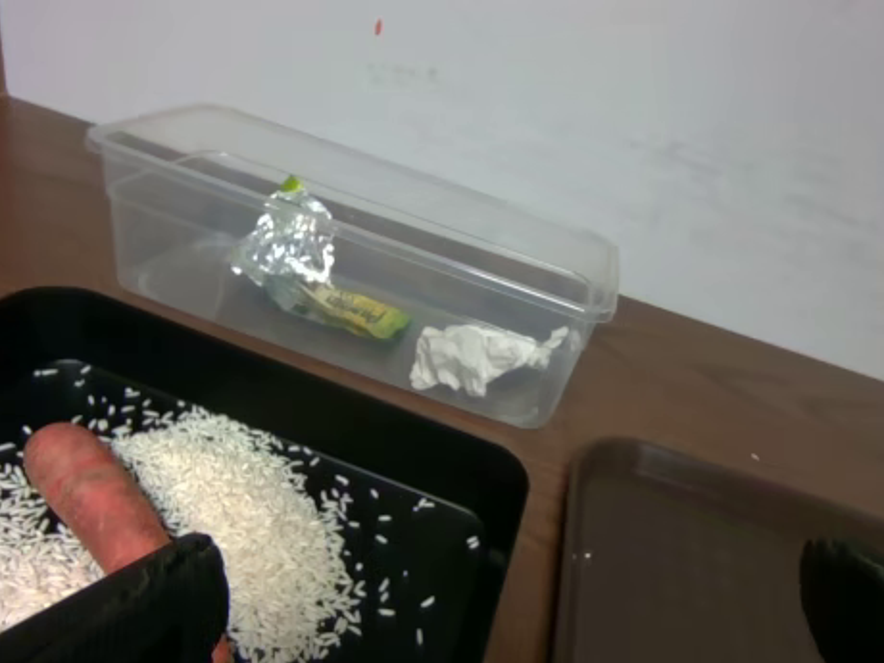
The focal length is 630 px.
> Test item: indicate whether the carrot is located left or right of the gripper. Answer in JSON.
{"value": "left"}
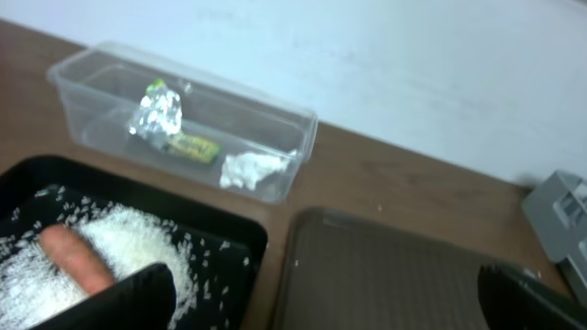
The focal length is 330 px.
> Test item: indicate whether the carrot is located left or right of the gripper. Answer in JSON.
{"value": "left"}
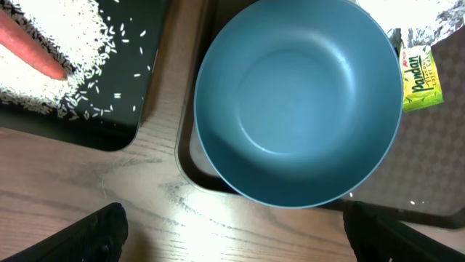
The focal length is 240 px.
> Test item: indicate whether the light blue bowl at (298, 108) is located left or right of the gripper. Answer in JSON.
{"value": "right"}
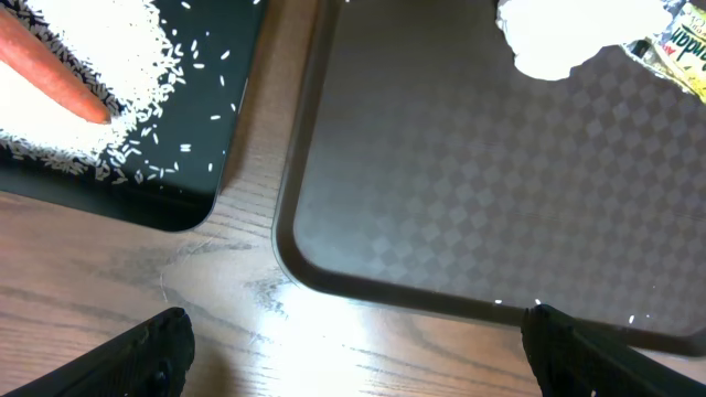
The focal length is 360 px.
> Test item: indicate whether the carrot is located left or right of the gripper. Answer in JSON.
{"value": "left"}
